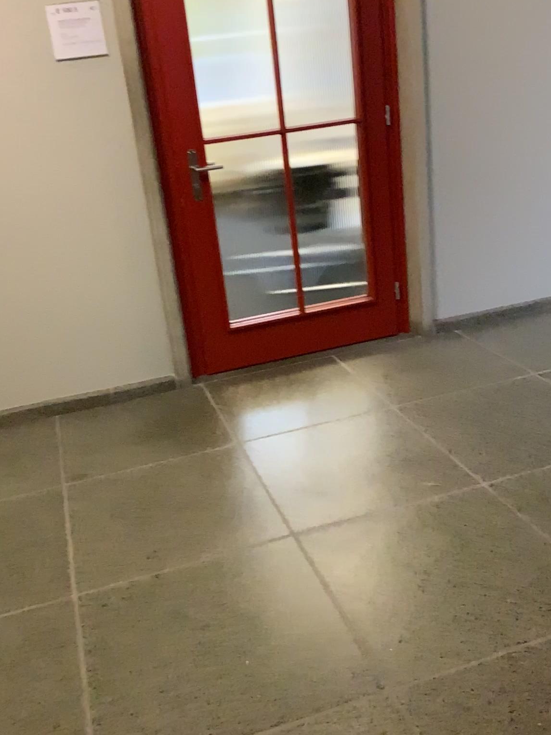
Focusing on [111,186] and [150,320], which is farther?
[150,320]

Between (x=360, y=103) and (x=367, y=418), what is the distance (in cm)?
150

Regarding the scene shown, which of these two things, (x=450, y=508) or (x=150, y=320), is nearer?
(x=450, y=508)

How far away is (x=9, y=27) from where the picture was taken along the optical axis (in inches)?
117

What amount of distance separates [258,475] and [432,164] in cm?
185

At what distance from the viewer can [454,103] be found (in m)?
3.65

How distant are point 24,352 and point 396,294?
1840 mm

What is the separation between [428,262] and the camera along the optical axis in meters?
3.89

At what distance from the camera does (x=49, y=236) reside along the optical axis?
3283mm

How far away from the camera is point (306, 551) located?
2350mm

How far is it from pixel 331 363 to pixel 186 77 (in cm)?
147

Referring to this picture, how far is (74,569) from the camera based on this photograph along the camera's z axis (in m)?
2.37

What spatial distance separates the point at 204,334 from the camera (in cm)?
368

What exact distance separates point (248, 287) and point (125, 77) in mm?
1104

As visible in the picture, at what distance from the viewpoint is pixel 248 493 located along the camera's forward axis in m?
2.71

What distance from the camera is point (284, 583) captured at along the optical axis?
2213 mm

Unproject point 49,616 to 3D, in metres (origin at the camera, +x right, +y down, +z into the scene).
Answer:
(-0.63, 0.69, 2.18)

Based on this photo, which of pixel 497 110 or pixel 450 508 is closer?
pixel 450 508

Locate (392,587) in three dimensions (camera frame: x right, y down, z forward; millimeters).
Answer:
(323, 606, 2148)

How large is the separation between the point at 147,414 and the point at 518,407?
5.19ft

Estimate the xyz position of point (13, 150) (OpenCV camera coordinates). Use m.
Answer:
(-1.08, -0.89, 3.12)

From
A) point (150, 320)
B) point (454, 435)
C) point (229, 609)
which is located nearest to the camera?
point (229, 609)

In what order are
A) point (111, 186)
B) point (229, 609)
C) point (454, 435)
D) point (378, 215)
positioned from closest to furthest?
1. point (229, 609)
2. point (454, 435)
3. point (111, 186)
4. point (378, 215)
